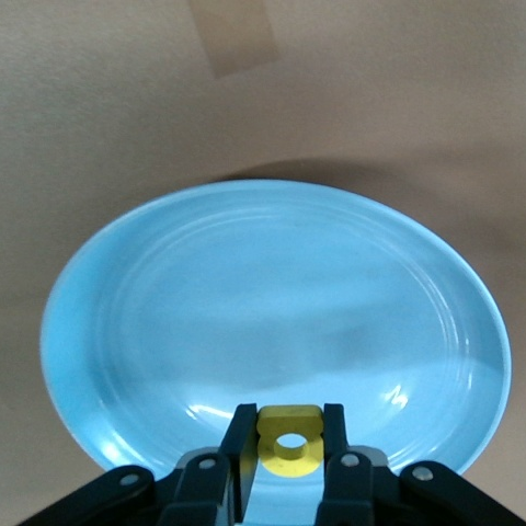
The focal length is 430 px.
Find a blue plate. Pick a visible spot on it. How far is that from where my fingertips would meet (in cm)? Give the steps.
Where the fingertips would meet: at (290, 428), depth ≈ 16.4 cm
Blue plate: at (233, 293), depth ≈ 18.2 cm
Forward = object depth - fingertip depth = 18.2 - 16.4 = 1.8 cm
Right of the fingertips ≈ -2.5 cm
Down from the fingertips ≈ -5.1 cm
Distance = √(forward² + right² + down²) = √(1.8² + (-2.5)² + (-5.1)²) = 6.0 cm
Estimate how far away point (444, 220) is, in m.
0.169
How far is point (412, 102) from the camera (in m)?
0.148
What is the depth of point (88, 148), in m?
0.157
